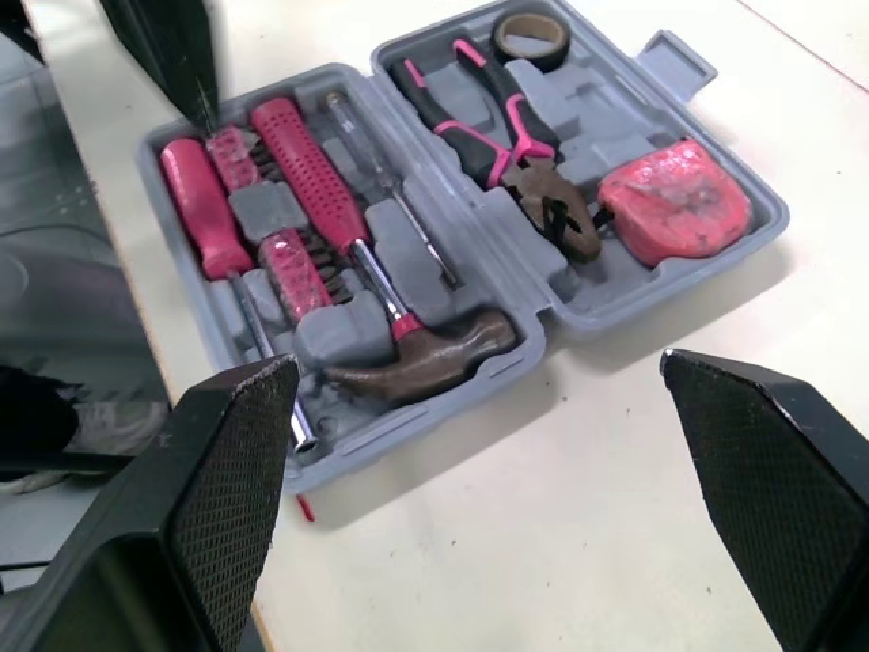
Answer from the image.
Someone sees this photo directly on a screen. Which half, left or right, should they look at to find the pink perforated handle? left
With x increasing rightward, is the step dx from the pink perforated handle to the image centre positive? yes
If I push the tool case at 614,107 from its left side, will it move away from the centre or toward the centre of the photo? away from the centre
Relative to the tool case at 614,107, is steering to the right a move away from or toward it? toward
